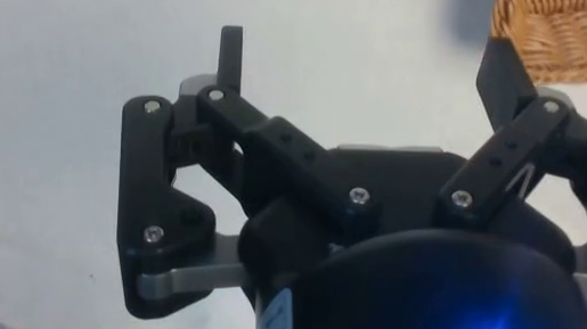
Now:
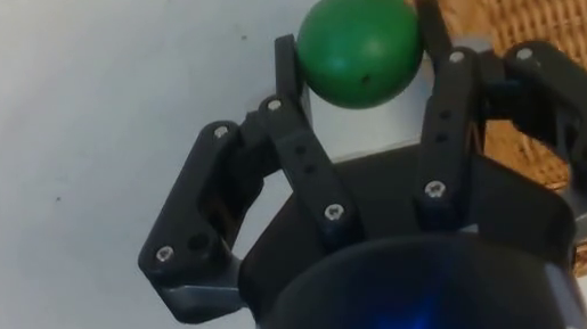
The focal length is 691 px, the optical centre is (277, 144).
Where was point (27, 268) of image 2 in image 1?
out of view
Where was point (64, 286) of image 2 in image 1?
out of view
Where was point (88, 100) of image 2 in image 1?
out of view
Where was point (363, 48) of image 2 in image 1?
out of view
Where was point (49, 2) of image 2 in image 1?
out of view
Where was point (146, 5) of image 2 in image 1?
out of view
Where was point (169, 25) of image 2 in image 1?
out of view
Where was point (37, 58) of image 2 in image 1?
out of view
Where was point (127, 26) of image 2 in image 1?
out of view
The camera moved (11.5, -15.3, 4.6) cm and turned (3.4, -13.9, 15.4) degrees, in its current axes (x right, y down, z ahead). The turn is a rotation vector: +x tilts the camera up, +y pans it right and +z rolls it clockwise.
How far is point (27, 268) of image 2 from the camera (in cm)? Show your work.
Match in image 1: out of view, so can't triangulate
Estimated depth ≈ 48.5 cm
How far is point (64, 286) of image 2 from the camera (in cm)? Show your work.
Match in image 1: out of view, so can't triangulate
Estimated depth ≈ 49.7 cm
